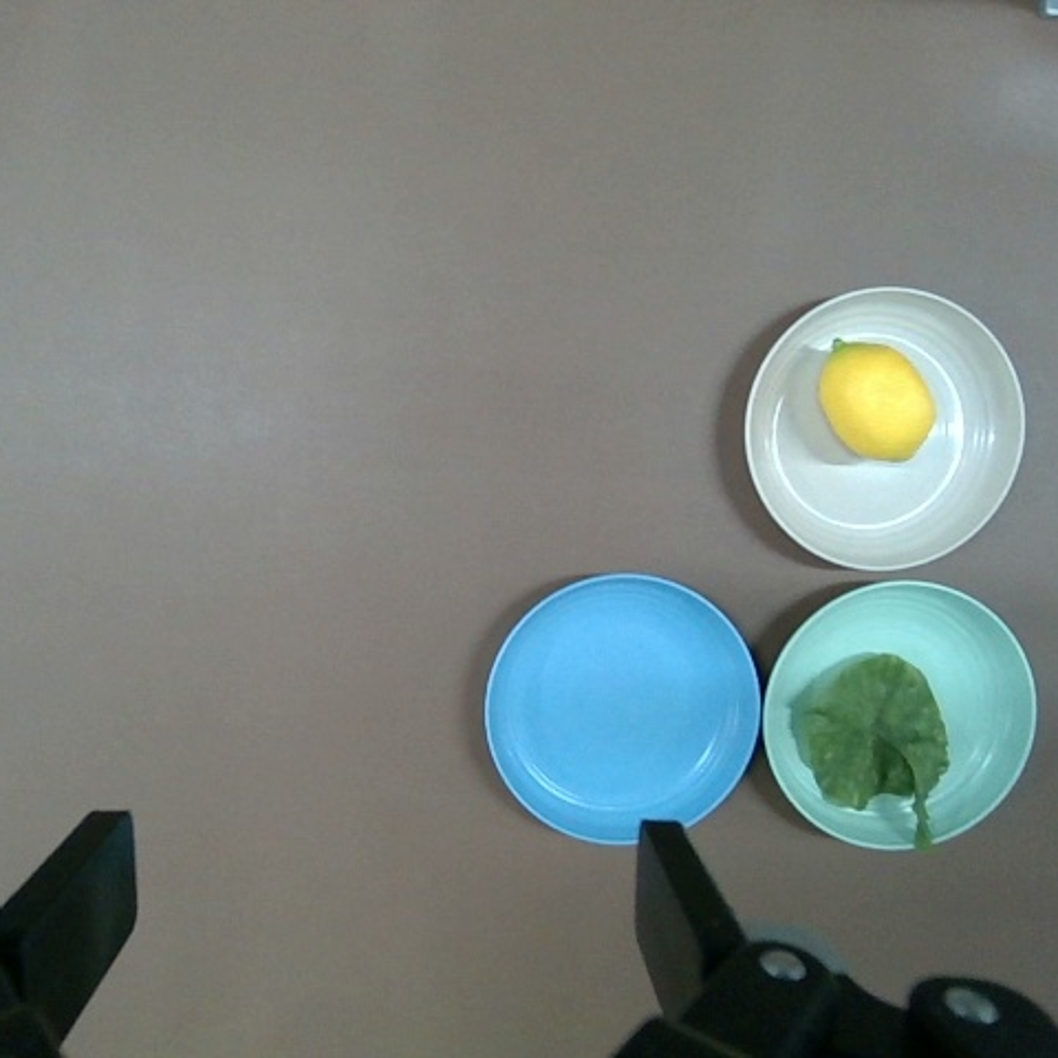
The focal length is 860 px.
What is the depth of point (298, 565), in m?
0.629
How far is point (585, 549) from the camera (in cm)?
63.0
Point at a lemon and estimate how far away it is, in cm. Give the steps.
Position in the image: (878, 402)
Edges: (869, 456), (885, 345)
Span in the image = sqrt((885 - 869)^2 + (456 - 345)^2) = 112 px
Real span: about 7.6 cm
Depth = focal length * real span / span in the image = 860 * 7.6 / 112 = 58.4 cm
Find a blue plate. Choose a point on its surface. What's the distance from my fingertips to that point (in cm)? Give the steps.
Where the fingertips would meet: pixel (387, 861), depth: about 16.4 cm
Blue plate: pixel (622, 684), depth: about 63.4 cm
Ahead = object depth - fingertip depth = 63.4 - 16.4 = 47.0 cm
Right of the fingertips: about 14.5 cm
Down from the fingertips: about 4.6 cm
Distance = sqrt(ahead^2 + right^2 + down^2) = sqrt(47.0^2 + 14.5^2 + 4.6^2) = 49.4 cm
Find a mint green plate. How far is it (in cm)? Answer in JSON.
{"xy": [942, 629], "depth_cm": 62.7}
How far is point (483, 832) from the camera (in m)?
0.644
